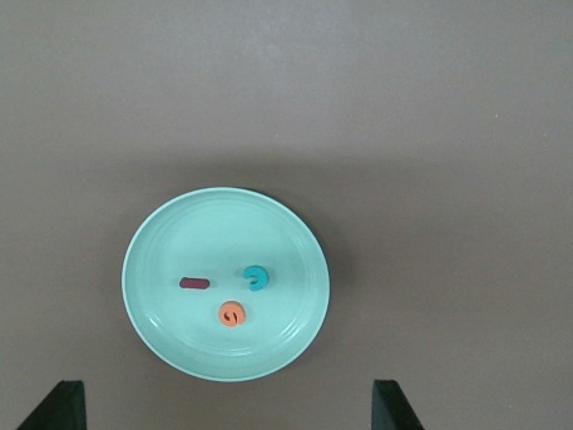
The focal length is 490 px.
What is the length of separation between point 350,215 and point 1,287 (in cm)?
36.3

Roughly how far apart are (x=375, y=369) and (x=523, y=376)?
0.153 metres

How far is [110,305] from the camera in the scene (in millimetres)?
491

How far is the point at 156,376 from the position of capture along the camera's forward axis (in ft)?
1.679

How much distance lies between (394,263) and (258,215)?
14.2 cm

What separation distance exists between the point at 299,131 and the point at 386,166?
0.088 meters

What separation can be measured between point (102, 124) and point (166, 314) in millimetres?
196

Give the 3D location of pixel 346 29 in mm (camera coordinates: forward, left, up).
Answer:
(429, -53, 164)

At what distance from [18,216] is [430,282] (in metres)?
0.414

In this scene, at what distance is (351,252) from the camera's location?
0.480 meters

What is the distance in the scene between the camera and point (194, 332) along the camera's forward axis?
492mm

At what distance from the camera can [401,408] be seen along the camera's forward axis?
13.1cm

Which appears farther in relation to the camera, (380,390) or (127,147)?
(127,147)

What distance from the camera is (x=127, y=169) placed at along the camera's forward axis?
457 millimetres

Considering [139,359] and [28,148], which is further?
[139,359]

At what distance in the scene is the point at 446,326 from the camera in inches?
19.68

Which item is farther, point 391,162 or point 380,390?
point 391,162

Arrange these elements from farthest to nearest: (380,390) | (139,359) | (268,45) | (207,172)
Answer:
(139,359), (207,172), (268,45), (380,390)

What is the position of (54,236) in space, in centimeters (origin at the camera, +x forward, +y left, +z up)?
(47.2, 23.2, -2.1)

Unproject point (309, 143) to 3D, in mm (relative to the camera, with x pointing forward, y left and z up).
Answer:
(453, -20, 67)

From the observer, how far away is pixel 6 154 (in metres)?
0.451

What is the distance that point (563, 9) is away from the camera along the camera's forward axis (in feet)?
1.401

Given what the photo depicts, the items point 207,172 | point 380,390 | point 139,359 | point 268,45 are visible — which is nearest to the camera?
point 380,390
